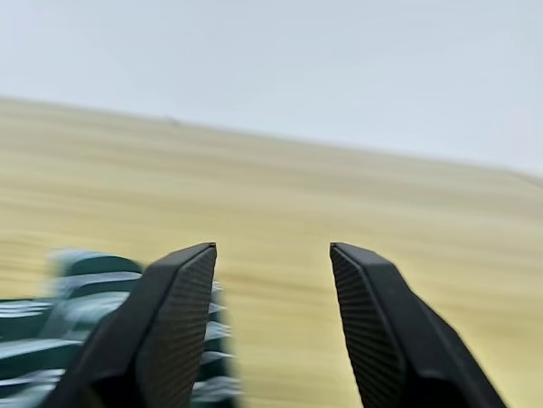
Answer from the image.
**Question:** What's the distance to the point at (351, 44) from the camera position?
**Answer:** approximately 46.3 cm

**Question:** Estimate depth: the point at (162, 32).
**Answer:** approximately 47.5 cm

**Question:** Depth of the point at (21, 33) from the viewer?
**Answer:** approximately 49.3 cm

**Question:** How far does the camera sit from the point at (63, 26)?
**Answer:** approximately 48.2 cm

